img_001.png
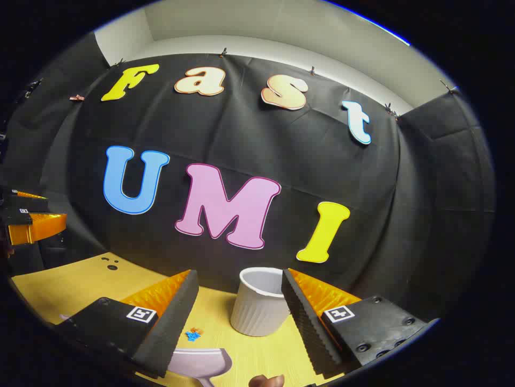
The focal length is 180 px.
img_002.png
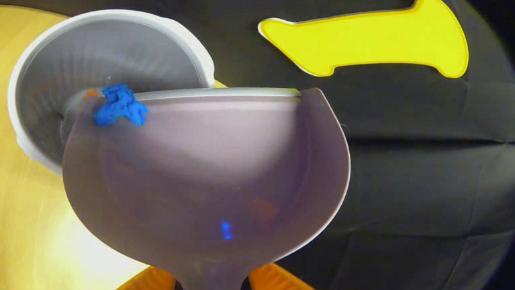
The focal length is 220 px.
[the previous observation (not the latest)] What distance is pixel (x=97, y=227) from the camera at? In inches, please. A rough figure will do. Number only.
19
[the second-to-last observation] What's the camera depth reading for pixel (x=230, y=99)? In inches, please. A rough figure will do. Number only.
21
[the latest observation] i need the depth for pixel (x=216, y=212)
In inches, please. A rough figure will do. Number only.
6
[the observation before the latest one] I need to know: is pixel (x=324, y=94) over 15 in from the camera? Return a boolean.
true
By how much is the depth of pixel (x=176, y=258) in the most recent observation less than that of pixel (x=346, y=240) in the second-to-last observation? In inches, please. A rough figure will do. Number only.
20
